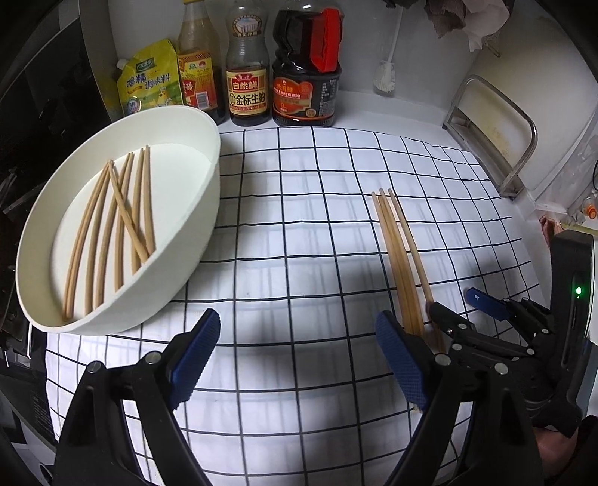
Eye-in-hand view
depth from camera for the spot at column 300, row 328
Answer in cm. ~18.2 centimeters
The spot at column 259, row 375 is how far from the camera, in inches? ~6.3 inches
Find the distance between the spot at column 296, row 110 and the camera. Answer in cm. ~28.3 centimeters
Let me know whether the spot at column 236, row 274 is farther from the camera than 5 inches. yep
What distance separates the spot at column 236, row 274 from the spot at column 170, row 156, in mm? ~186 millimeters
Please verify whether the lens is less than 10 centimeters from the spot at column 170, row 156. nope
